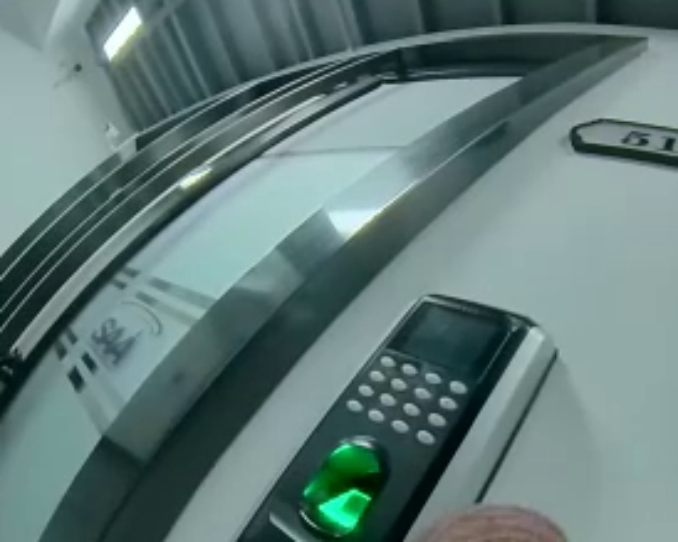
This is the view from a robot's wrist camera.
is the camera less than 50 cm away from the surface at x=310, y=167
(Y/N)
N
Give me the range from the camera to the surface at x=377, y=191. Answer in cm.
About 34.6 cm
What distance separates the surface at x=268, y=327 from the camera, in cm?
About 25.3 cm
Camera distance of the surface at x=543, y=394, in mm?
About 164 mm
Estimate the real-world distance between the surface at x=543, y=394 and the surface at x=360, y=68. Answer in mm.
About 1329 mm
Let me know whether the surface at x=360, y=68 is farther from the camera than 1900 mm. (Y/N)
N
